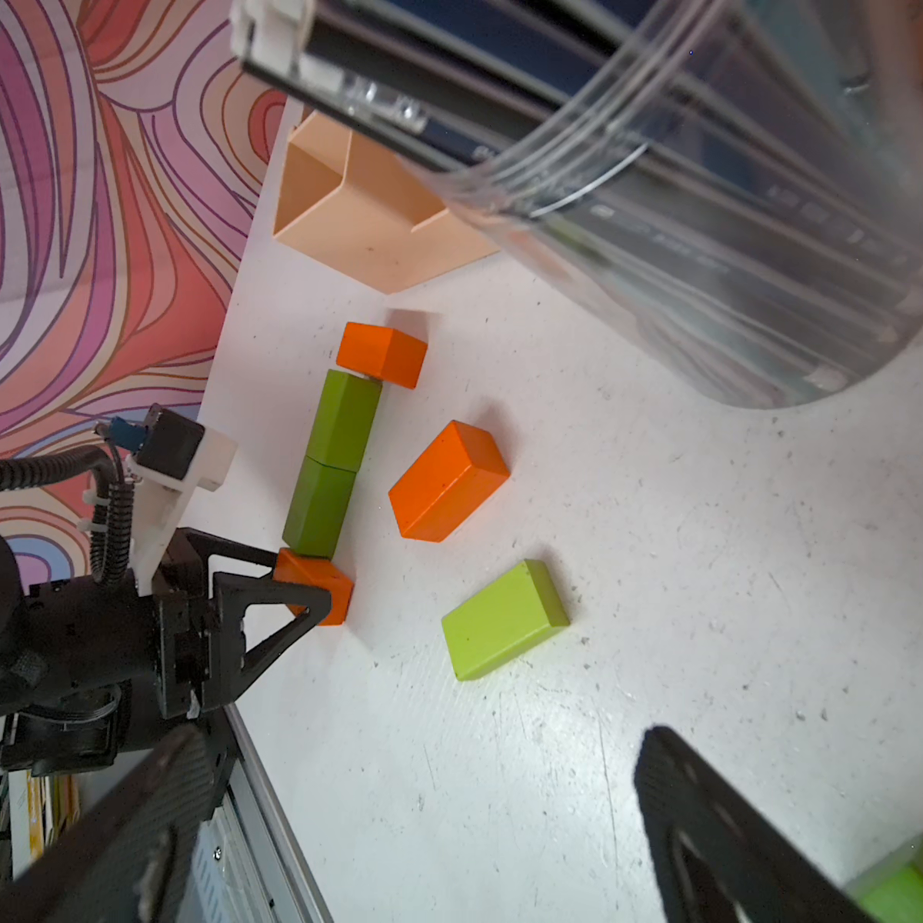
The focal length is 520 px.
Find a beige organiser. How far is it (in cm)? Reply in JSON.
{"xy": [356, 213], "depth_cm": 27.8}
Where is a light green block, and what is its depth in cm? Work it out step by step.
Pixel: (510, 617)
Endpoints: (481, 590), (521, 653)
Span in pixels = sqrt((521 - 481)^2 + (653 - 590)^2) = 75 px
Real span ≈ 3.2 cm
Distance from the camera = focal length * real span / span in pixels = 520 * 3.2 / 75 = 22.2 cm
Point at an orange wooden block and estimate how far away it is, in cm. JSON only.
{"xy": [315, 571], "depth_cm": 34.3}
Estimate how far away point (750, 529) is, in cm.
18.1
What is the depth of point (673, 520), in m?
0.201
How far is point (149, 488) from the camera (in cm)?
27.5
